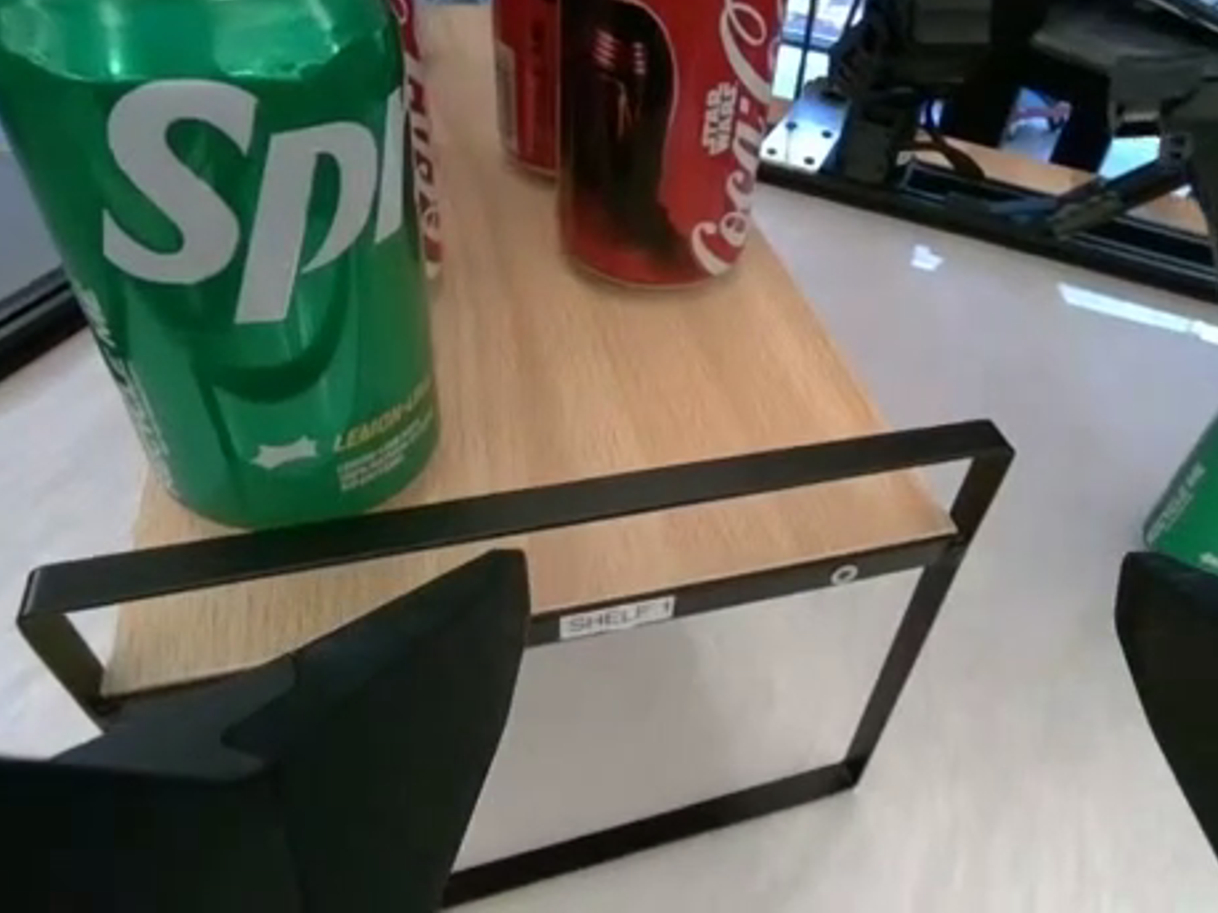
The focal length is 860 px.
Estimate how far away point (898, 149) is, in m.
0.64
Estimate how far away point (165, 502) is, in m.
0.20
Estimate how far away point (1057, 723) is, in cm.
35.5
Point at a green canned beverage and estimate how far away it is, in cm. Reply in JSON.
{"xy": [192, 75], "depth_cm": 12.6}
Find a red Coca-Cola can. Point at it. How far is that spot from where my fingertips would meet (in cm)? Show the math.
Where the fingertips would meet: at (796, 593), depth: about 11.0 cm
Red Coca-Cola can: at (670, 22), depth: about 22.0 cm
Ahead = object depth - fingertip depth = 22.0 - 11.0 = 11.0 cm
Right of the fingertips: about -2.2 cm
Down from the fingertips: about -12.7 cm
Straight-line distance = sqrt(ahead^2 + right^2 + down^2) = sqrt(11.0^2 + (-2.2)^2 + (-12.7)^2) = 16.9 cm
